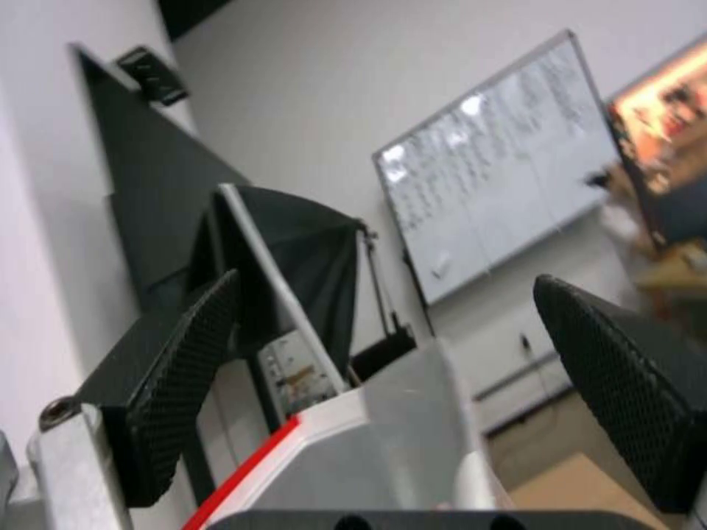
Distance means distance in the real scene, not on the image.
distance from the spot at pixel (x=204, y=69) to the spot at pixel (x=47, y=34) is roughly 195 centimetres
distance from the spot at pixel (x=554, y=180) to the spot at pixel (x=579, y=418) is roughly 117 centimetres
distance from the spot at pixel (x=149, y=285) to the spot at pixel (x=79, y=297) is roughly 21 centimetres
The camera's distance to the spot at pixel (x=47, y=34) is greater than its distance to the spot at pixel (x=79, y=297) by 19 centimetres.
In the depth comparison of the spot at pixel (x=579, y=418) and the spot at pixel (x=204, y=69), the closer one is the spot at pixel (x=579, y=418).
Measured from the camera, the spot at pixel (x=479, y=149) is 238 centimetres away.
Of the spot at pixel (x=149, y=285) and the spot at pixel (x=554, y=180), the one farther from the camera is the spot at pixel (x=554, y=180).
